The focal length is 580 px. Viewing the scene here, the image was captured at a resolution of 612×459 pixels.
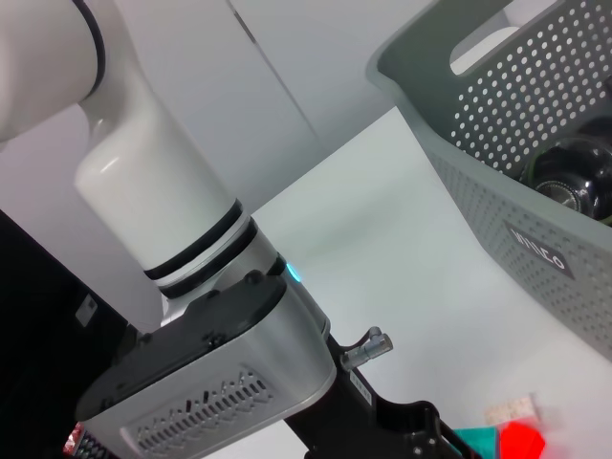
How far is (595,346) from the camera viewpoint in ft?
1.218

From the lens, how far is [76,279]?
92.5 cm

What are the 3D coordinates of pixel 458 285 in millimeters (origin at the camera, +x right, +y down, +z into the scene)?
(123, 44, 487)

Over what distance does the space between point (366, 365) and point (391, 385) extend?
34mm

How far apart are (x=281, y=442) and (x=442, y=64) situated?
1.087 feet

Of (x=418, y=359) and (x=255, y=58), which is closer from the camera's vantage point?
(x=418, y=359)

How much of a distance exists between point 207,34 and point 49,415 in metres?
0.579

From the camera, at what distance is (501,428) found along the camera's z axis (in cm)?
37.0

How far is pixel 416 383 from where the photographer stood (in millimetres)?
439

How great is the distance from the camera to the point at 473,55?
0.786 metres

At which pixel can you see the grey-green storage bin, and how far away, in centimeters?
(516,143), 51.2 centimeters

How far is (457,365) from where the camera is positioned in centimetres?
43.1

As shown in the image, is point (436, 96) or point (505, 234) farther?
point (436, 96)

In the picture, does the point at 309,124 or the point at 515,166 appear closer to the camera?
the point at 515,166

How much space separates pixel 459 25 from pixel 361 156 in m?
0.298

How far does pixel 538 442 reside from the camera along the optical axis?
1.140 feet

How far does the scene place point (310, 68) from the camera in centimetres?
80.8

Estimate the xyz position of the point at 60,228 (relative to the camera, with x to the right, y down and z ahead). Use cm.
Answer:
(-35.5, -0.7, 82.6)
